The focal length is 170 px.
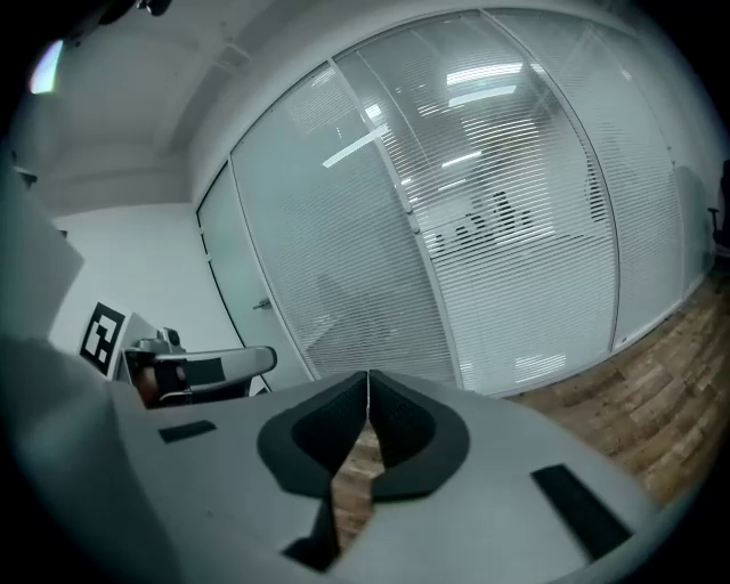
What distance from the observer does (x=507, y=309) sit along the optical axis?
77.0 cm

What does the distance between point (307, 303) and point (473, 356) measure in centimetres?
118.3

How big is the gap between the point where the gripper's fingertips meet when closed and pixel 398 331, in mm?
989

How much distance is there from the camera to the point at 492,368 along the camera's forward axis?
34.34 inches

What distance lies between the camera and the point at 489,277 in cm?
77.3

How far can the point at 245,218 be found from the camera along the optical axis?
127.7 cm

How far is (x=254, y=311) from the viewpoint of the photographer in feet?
5.229

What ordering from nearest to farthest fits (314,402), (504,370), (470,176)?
1. (314,402)
2. (470,176)
3. (504,370)

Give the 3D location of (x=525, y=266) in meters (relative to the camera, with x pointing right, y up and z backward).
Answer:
(0.812, 0.123, -0.690)

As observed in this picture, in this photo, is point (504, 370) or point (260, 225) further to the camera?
point (260, 225)

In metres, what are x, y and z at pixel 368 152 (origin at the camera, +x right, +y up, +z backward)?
(0.016, 0.777, -0.816)

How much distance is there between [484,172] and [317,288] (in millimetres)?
1206

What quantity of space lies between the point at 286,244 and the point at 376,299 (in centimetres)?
77.2

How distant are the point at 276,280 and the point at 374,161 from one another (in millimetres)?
1116

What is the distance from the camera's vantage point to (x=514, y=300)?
74.5 centimetres

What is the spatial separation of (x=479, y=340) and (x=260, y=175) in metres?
1.946

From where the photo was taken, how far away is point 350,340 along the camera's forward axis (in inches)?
47.42

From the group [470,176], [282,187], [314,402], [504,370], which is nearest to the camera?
[314,402]

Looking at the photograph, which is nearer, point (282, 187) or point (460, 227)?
point (460, 227)

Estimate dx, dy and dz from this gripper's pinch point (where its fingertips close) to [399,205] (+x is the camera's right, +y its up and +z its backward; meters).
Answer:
(0.185, 0.501, -0.744)

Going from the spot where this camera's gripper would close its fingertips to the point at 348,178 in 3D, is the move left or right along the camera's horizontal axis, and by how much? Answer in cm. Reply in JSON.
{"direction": "left", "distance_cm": 9.6}

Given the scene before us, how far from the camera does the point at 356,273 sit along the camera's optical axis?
1046 millimetres

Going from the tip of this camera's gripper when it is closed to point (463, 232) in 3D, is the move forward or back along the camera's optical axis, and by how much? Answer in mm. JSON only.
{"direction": "forward", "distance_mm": 668}

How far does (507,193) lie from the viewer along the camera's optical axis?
64.7 centimetres

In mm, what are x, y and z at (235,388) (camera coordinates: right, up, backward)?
(-121, -91, -125)

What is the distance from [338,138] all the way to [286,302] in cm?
124.1

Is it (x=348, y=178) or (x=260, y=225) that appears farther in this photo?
(x=260, y=225)
